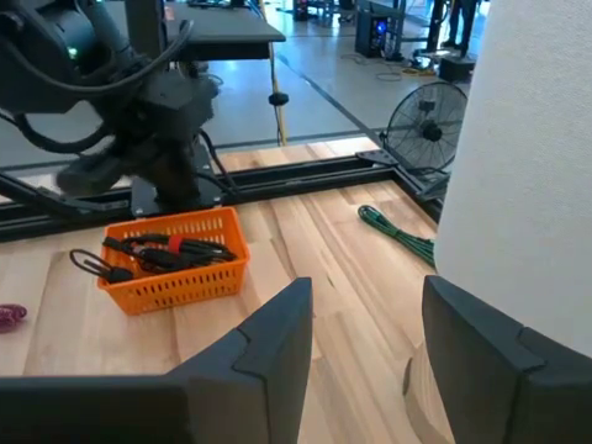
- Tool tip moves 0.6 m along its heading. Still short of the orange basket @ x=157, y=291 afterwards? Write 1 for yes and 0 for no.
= 0
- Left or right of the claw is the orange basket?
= left
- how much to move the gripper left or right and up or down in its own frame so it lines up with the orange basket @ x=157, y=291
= left 0.197 m, down 0.158 m
